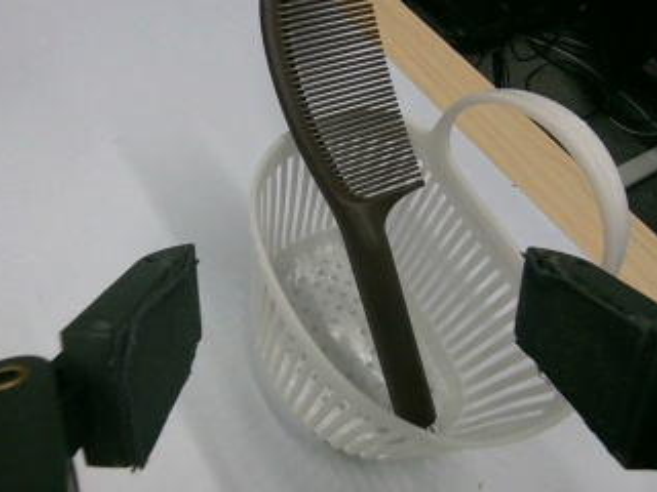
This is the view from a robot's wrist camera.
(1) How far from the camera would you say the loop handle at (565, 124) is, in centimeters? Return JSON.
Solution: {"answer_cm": 13.3}
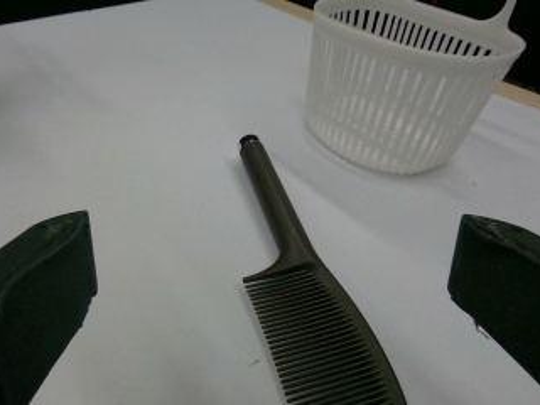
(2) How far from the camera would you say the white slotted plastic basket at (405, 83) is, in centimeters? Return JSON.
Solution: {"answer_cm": 23.0}
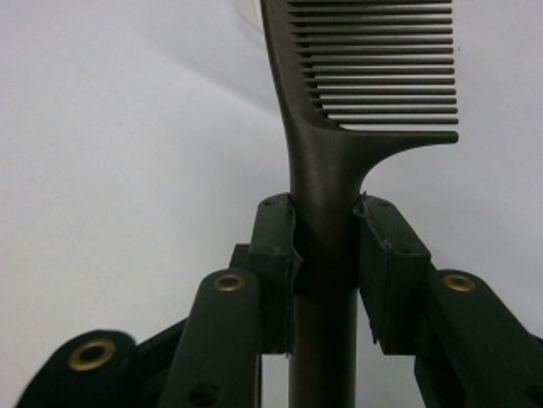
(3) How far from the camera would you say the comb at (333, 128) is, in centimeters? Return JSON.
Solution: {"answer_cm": 8.8}
